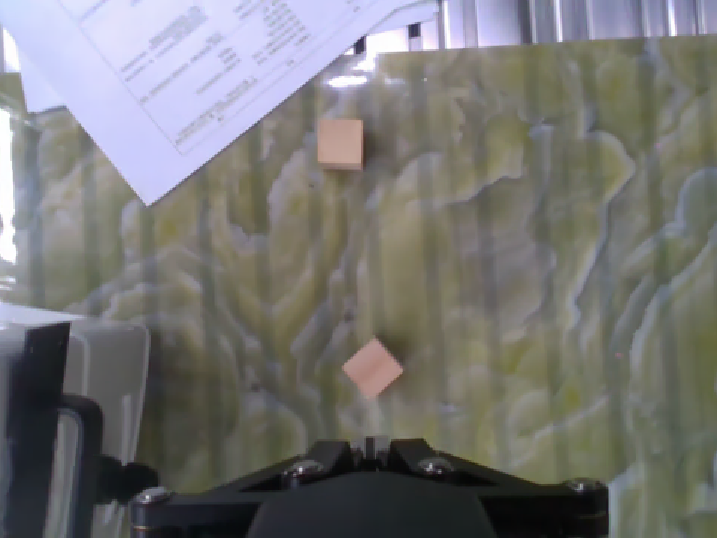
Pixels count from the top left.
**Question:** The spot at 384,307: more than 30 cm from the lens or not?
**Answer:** Yes.

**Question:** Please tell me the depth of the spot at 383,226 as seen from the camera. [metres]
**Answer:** Around 0.475 m.

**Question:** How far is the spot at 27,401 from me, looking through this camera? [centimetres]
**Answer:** Around 31.2 cm.

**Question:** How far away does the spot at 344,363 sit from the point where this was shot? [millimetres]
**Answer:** Around 474 mm.

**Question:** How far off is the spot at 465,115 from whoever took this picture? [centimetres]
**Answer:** Around 47.4 cm.

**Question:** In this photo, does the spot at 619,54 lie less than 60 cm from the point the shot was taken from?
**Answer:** Yes.

